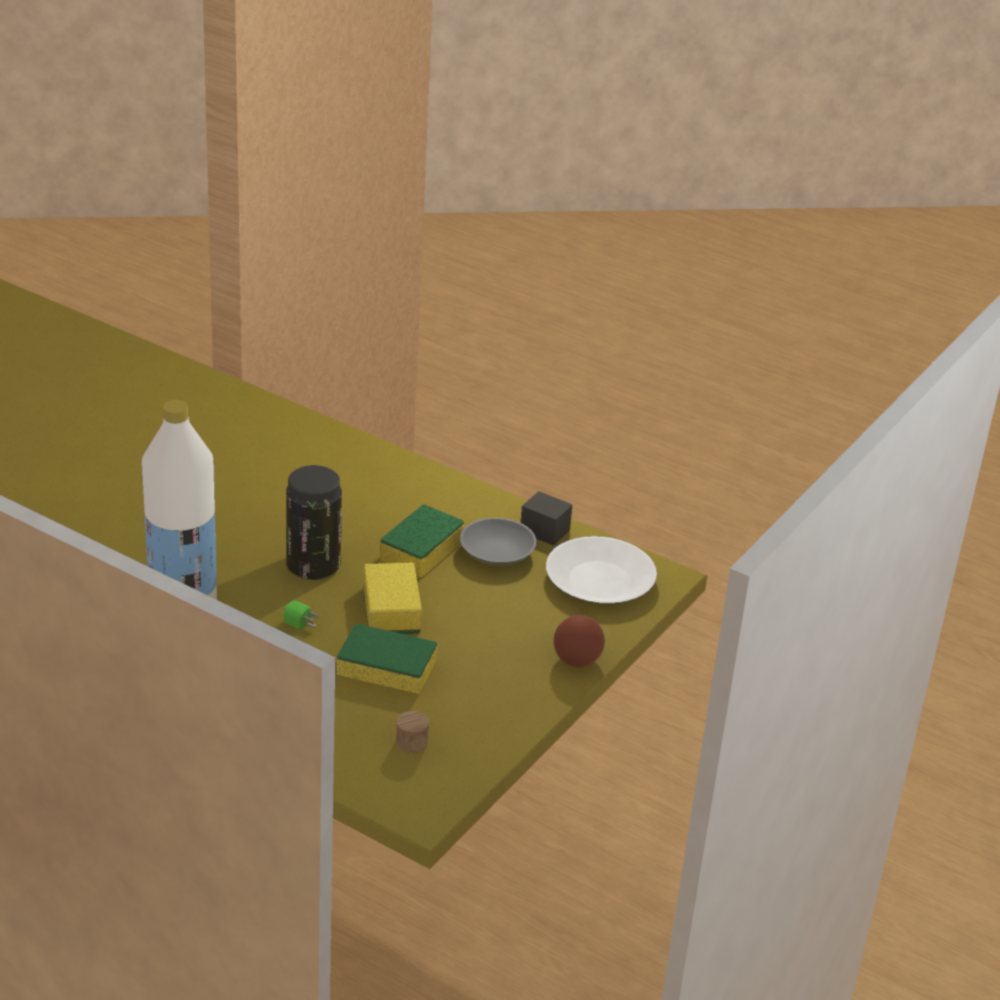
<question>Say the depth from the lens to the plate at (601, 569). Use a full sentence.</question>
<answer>The plate at (601, 569) lies at roughly 8.8 ft from the camera.</answer>
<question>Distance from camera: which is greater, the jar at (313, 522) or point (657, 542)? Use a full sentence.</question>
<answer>Of the pair the jar at (313, 522) and point (657, 542), the one farther out is point (657, 542).</answer>
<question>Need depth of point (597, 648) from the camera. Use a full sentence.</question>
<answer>The picture puts point (597, 648) at a depth of 8.1 ft.</answer>
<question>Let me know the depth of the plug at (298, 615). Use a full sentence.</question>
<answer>The z-distance from the camera to the plug at (298, 615) is 8.3 ft.</answer>
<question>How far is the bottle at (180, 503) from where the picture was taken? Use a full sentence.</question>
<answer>The distance from the camera to the bottle at (180, 503) comes out to 7.9 ft.</answer>
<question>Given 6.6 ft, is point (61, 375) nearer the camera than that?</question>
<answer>nope</answer>
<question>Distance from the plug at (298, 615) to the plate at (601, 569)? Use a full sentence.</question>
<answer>The plate at (601, 569) and the plug at (298, 615) sit about 1.4 ft from each other.</answer>
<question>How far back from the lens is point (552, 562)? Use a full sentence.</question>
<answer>The camera is separated from point (552, 562) by 8.7 ft.</answer>
